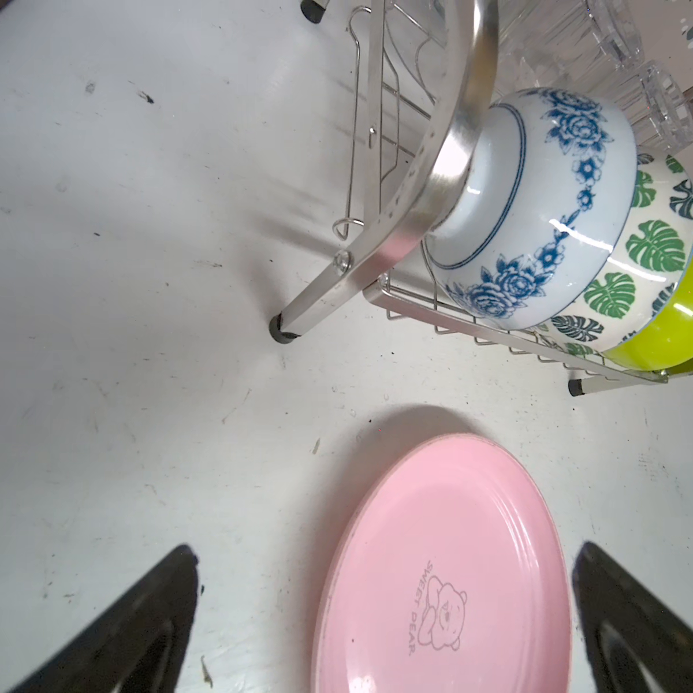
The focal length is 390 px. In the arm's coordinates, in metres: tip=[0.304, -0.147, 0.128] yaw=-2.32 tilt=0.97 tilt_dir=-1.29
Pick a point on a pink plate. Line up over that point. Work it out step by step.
Pink plate: pixel (445, 607)
Spot straight below the gripper: (229, 521)
Offset right in the image ≈ 0.139 m
Offset up in the image ≈ -0.055 m
Image right, in the arm's axes = (cos(yaw), sin(yaw)) = (cos(-2.32), sin(-2.32)) = (-0.681, -0.732)
Image up, in the arm's axes = (-sin(yaw), cos(yaw)) = (0.732, -0.681)
Move = offset right × image right + offset up × image up = 0.139 × (-0.681, -0.732) + (-0.055) × (0.732, -0.681) = (-0.135, -0.064) m
New position = tip + move = (0.304, -0.147) + (-0.135, -0.064) = (0.169, -0.211) m
Distance to move = √((-0.135)² + (-0.064)²) = 0.149 m
Lined up before the move (within 0.02 m)? 0.149 ≥ 0.02, so no
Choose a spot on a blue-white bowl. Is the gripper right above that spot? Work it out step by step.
Blue-white bowl: pixel (518, 249)
Spot straight below the gripper: (229, 521)
Offset right in the image ≈ 0.072 m
Offset up in the image ≈ 0.104 m
Image right, in the arm's axes = (cos(yaw), sin(yaw)) = (cos(-2.32), sin(-2.32)) = (-0.681, -0.732)
Image up, in the arm's axes = (-sin(yaw), cos(yaw)) = (0.732, -0.681)
Move = offset right × image right + offset up × image up = 0.072 × (-0.681, -0.732) + 0.104 × (0.732, -0.681) = (0.027, -0.124) m
New position = tip + move = (0.304, -0.147) + (0.027, -0.124) = (0.331, -0.271) m
Distance to move = √(0.027² + (-0.124)²) = 0.127 m
Lined up (within 0.02 m)? 0.127 ≥ 0.02, so no
